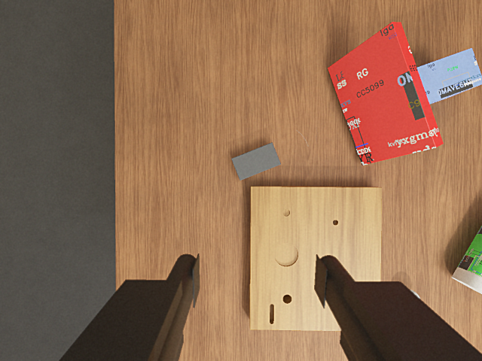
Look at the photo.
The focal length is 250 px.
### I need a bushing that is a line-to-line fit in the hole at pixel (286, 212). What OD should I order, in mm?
9

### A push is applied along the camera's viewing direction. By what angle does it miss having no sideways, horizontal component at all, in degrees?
1

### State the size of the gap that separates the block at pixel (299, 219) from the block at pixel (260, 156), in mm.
12

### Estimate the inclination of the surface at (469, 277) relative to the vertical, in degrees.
20

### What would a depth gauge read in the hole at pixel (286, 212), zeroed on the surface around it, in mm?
3

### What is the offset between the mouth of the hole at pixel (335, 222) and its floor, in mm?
6

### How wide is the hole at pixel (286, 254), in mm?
30

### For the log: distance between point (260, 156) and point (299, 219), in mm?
93

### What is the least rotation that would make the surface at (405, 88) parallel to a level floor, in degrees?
59

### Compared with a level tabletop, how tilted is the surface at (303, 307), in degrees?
0

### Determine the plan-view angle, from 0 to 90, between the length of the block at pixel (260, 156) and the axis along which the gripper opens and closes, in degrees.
22

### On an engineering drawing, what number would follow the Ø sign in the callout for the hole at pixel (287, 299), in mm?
12

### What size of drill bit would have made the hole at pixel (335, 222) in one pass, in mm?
7

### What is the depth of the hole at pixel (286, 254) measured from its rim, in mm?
3

